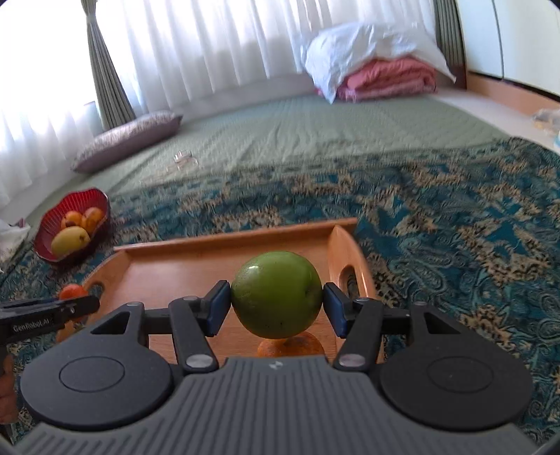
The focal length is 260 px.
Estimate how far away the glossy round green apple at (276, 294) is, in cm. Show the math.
Physical span ≈ 4.7 cm
Edge pixels: (235, 313), (319, 276)
Apparent span = √((319 - 235)² + (313 - 276)²) = 92 px
Distance from the camera = focal length · physical span / apparent span = 260 · 4.7 / 92 = 13.3 cm
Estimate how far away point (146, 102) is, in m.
1.485
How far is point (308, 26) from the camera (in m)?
1.186
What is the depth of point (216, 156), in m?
0.738
